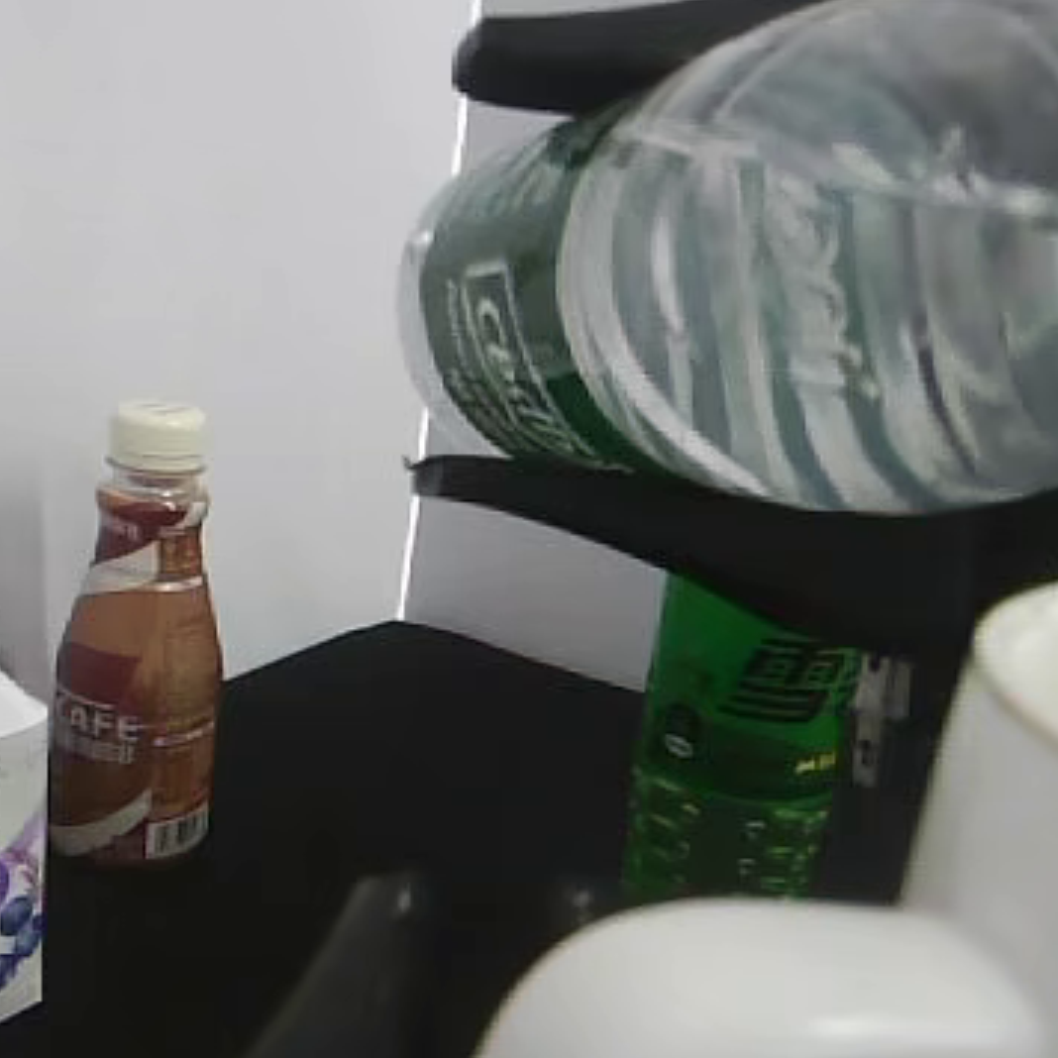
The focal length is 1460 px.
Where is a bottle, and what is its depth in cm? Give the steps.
Pixel: (138, 667)
Endpoints: (127, 867), (156, 404)
Size in pixels = sqrt((156 - 127)**2 + (867 - 404)**2) = 464 px
Physical size ~ 16.3 cm
Depth = focal length * physical size / size in pixels = 1460 * 16.3 / 464 = 51.3 cm
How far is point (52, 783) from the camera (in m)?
0.519
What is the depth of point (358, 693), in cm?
72.1
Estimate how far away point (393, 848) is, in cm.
57.4
